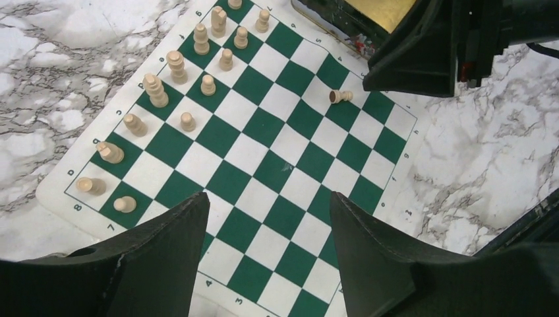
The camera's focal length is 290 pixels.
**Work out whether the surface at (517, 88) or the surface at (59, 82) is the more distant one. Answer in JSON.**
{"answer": "surface at (517, 88)"}

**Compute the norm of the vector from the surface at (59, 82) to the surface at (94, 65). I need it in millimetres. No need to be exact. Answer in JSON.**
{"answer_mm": 37}

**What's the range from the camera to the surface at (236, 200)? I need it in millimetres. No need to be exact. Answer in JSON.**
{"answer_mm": 309}

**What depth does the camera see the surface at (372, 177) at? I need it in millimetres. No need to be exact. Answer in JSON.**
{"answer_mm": 351}

